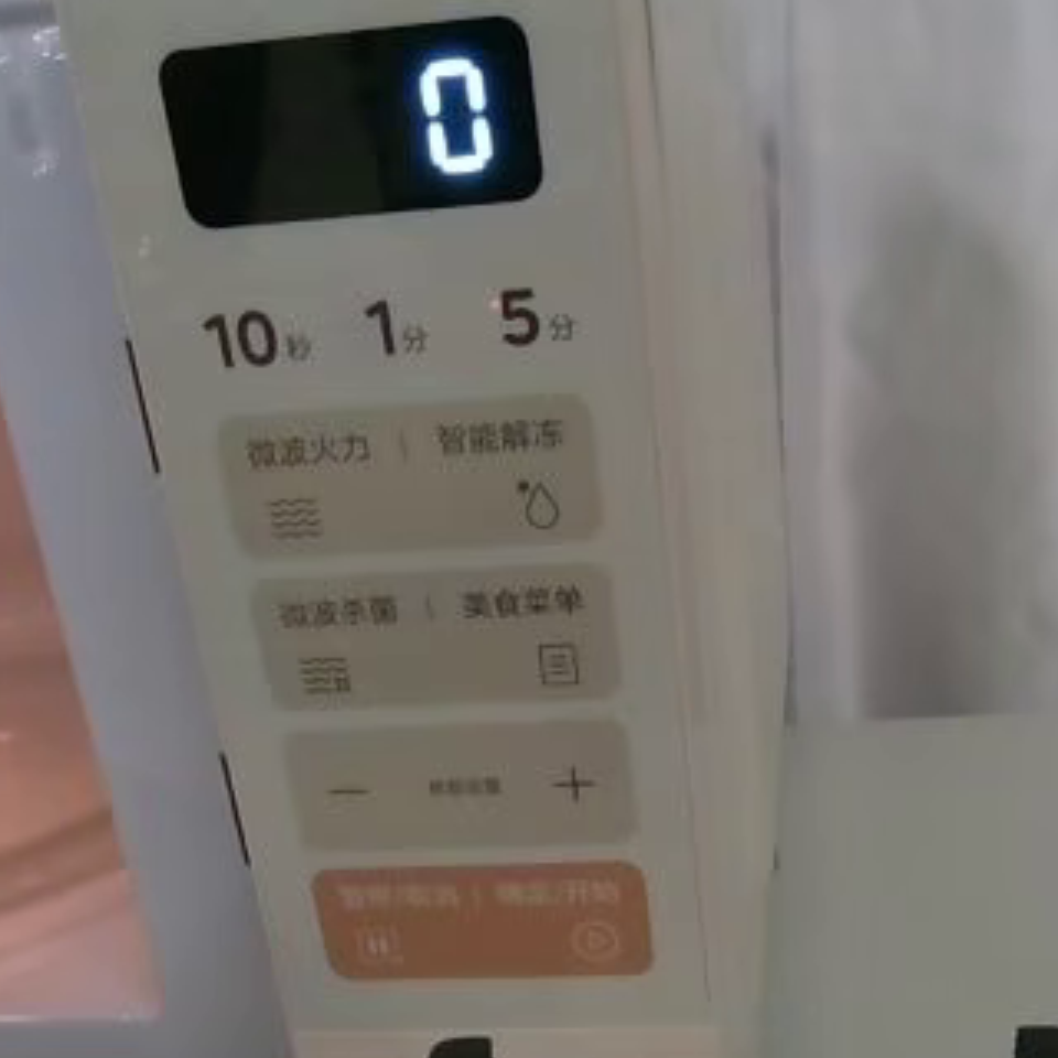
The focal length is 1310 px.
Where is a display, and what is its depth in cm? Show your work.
Position in the image: (405, 117)
Edges: (173, 143), (535, 105)
Size in the image = sqrt((535 - 173)^2 + (143 - 105)^2) = 364 px
Real size: about 5.2 cm
Depth = focal length * real size / size in the image = 1310 * 5.2 / 364 = 18.7 cm
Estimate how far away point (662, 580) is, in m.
0.204
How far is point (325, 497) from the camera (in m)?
0.201
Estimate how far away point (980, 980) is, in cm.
34.3
